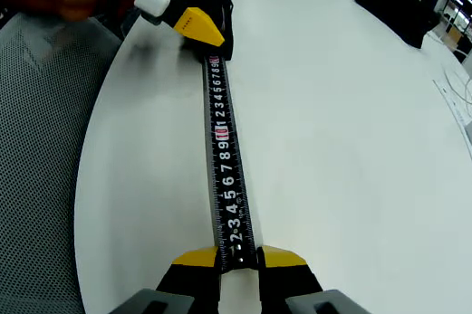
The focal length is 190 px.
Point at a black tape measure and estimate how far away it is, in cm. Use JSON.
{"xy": [231, 214], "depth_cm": 12.1}
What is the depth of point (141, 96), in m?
0.190
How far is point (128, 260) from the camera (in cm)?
12.2
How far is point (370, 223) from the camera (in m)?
0.124
